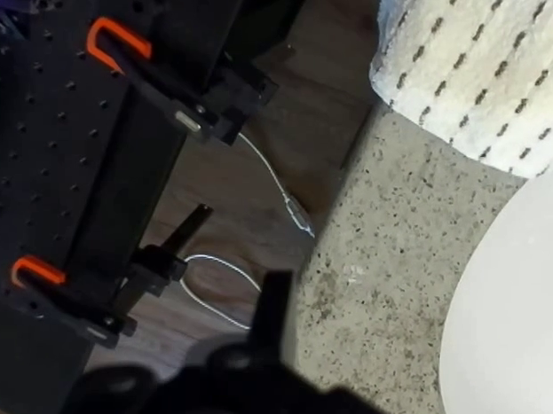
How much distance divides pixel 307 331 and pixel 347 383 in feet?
0.172

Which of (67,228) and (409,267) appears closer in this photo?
(409,267)

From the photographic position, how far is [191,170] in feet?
4.662

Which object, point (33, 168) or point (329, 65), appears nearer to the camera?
point (33, 168)

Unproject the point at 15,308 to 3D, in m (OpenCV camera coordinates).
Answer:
(-0.217, 0.085, 0.573)

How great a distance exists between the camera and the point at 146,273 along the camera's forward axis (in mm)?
586

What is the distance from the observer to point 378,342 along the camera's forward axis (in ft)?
1.502

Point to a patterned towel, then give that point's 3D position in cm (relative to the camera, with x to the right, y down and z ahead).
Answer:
(537, 41), at (13.6, -8.7, 32.8)

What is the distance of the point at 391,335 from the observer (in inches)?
17.84

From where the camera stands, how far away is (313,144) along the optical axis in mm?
1314

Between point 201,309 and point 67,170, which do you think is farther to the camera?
point 201,309

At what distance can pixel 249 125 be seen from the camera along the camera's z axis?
1327mm

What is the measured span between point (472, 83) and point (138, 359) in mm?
1456

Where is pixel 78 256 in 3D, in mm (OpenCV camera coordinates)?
(-159, 41, 549)

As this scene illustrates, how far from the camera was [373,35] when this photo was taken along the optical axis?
3.912ft

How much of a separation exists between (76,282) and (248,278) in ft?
3.091

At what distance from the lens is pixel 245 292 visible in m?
1.508

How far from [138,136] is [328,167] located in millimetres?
862
